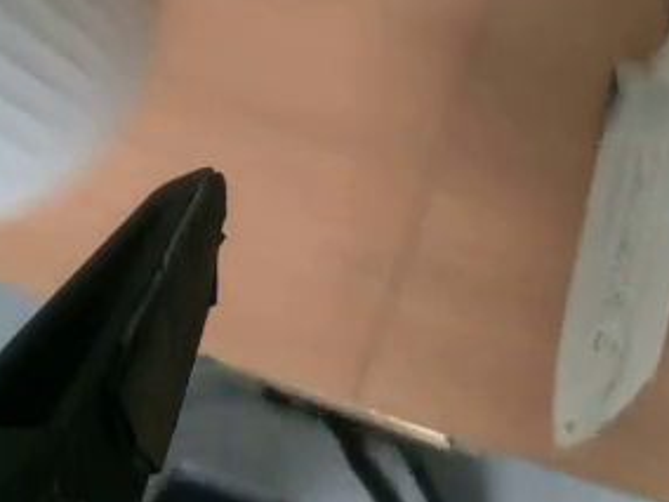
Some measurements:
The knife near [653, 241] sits 302 mm from the camera.
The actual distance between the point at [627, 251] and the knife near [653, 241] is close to 11 mm.
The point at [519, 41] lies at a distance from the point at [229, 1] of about 146 mm.
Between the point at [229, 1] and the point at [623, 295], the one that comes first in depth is the point at [623, 295].
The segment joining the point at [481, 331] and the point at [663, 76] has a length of 136 mm.
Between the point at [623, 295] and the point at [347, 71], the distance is 165 mm.
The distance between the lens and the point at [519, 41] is 351 mm.
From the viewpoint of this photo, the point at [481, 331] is 325 mm away.
